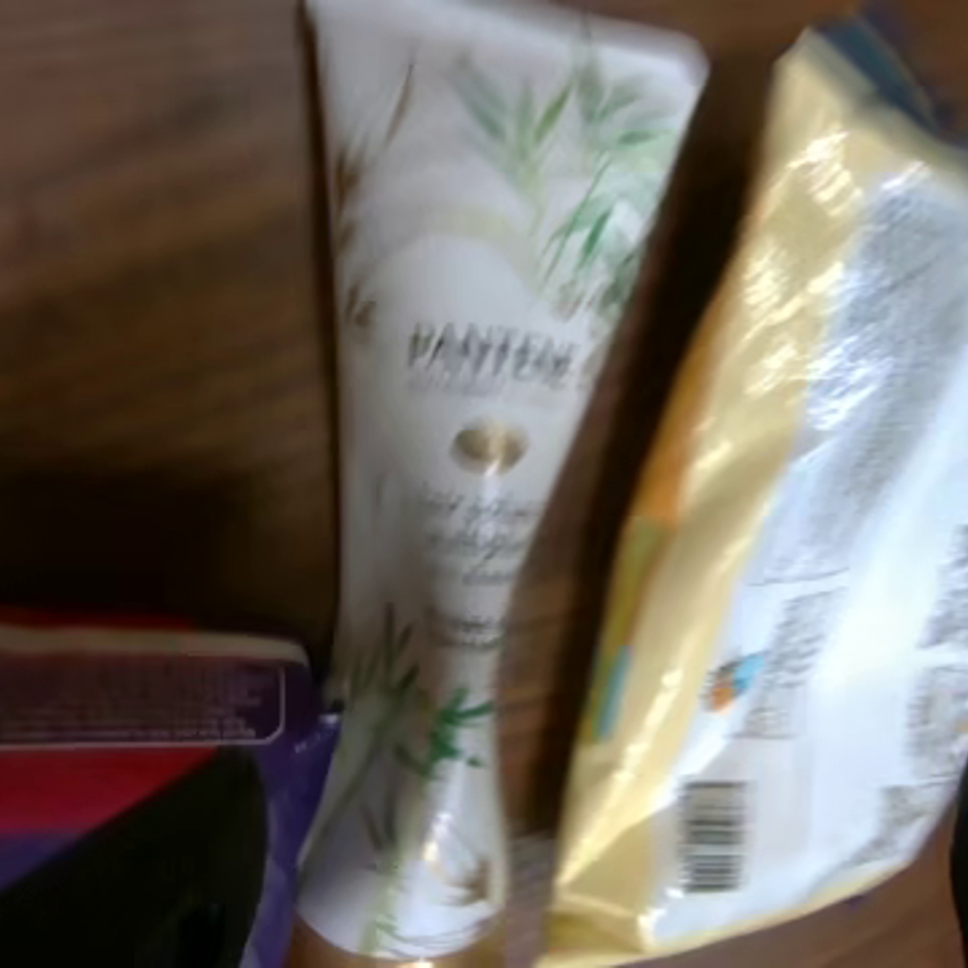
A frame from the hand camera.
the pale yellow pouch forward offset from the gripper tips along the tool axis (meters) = 0.10
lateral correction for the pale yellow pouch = right
